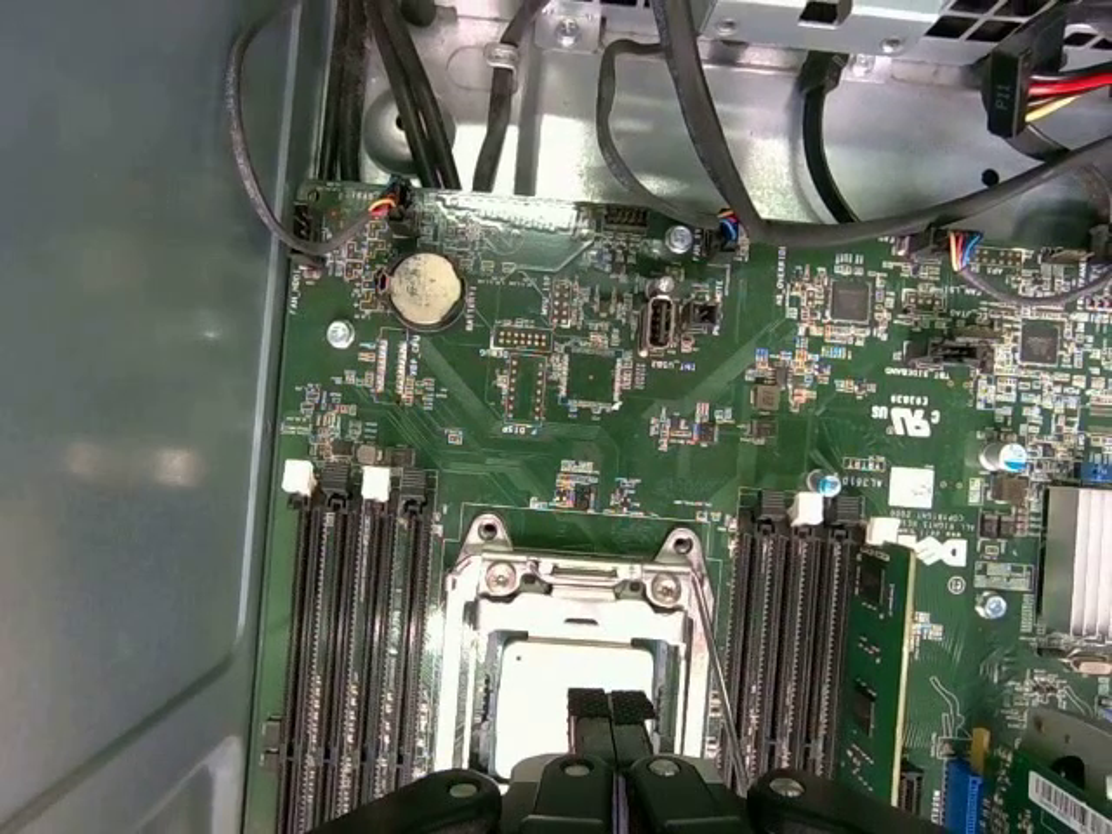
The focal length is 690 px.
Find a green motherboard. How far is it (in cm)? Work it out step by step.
Position in the image: (596, 377)
Endpoints: (271, 512), (1046, 512)
Size in pixels = 1046 - 271 = 775 px
Actual size: about 22.5 cm
Depth = focal length * actual size / size in pixels = 690 * 22.5 / 775 = 20.0 cm
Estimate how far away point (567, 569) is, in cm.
19.2
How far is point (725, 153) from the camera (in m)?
0.151
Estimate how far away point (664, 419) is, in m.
0.199
